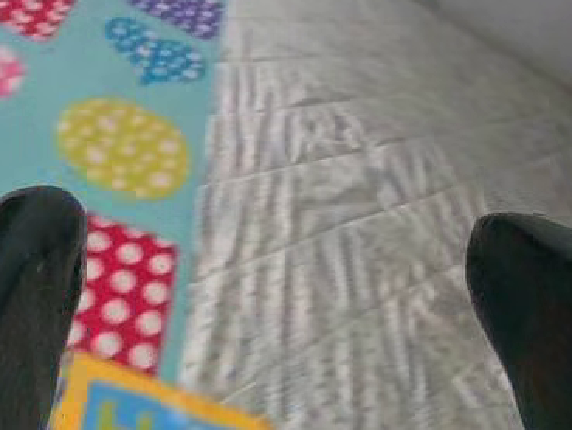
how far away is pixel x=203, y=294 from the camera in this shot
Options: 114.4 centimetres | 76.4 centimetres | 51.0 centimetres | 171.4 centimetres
51.0 centimetres
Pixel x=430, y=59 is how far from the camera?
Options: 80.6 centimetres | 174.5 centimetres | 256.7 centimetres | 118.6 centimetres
118.6 centimetres
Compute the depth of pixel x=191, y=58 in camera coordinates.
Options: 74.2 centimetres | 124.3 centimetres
74.2 centimetres
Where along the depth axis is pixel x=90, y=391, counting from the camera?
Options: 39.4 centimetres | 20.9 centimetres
39.4 centimetres
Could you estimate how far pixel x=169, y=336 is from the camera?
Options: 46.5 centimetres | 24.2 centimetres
46.5 centimetres
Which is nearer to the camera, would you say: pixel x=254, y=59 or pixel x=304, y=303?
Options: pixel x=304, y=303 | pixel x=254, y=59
pixel x=304, y=303
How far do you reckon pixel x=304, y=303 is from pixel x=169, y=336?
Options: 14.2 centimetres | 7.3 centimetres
14.2 centimetres
